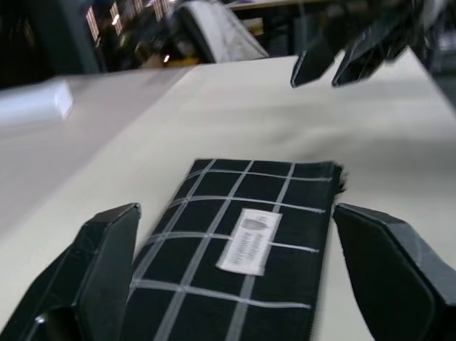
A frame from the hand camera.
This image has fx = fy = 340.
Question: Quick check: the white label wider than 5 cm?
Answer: No

